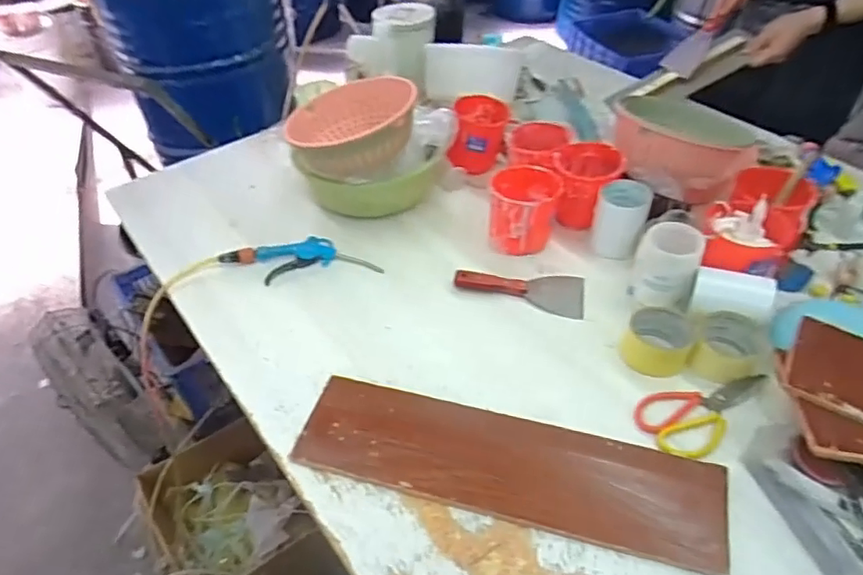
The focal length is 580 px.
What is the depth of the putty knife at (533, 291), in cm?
95.3
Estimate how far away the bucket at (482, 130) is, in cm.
116.4
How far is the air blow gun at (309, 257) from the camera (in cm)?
102.7
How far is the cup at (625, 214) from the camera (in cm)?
97.9
